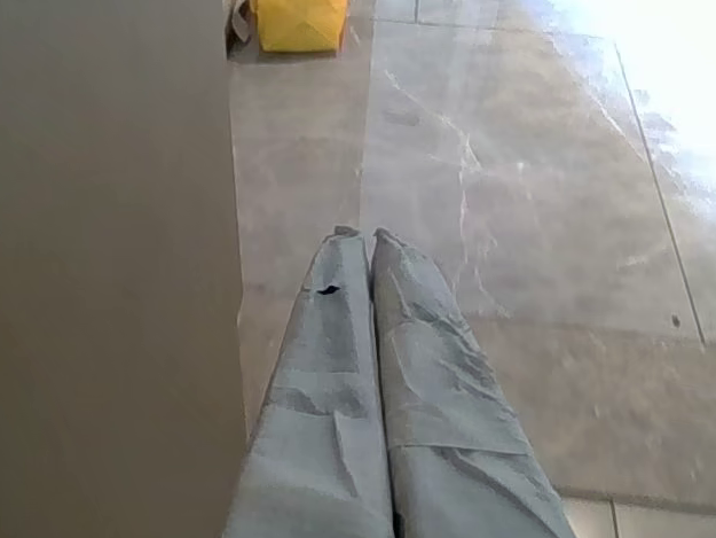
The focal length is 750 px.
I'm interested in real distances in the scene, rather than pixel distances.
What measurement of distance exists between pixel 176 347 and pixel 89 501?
154mm

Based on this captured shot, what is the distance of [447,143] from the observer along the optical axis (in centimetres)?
131.0

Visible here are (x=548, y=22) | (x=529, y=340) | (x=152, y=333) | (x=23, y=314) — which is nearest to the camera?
(x=23, y=314)

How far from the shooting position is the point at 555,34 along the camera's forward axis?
1.61m

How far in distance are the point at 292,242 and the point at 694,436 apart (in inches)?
23.13

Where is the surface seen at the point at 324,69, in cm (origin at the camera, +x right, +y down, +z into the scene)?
(-7.0, -38.8, 146.0)

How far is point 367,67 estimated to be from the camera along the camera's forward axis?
1.48 m

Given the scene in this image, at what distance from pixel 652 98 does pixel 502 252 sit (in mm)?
560

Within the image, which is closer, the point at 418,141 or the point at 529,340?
the point at 529,340

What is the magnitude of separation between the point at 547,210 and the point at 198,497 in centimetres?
79.5

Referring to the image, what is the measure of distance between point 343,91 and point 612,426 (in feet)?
2.61

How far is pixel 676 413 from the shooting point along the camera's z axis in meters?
0.94

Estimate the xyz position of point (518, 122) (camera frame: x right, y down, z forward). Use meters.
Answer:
(0.283, -0.263, 1.374)

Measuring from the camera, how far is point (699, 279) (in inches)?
43.77

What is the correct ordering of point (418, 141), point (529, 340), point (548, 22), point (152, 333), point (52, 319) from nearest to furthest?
point (52, 319), point (152, 333), point (529, 340), point (418, 141), point (548, 22)

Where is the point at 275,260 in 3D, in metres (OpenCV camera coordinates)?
(-0.124, -0.011, 1.079)

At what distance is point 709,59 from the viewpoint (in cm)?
157.5

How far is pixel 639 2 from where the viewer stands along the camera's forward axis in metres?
1.74

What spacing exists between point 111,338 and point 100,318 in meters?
0.02

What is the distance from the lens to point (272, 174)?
1.22m

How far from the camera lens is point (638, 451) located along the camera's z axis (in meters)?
0.90

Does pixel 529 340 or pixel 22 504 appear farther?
pixel 529 340

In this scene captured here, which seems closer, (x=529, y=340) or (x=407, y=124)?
(x=529, y=340)
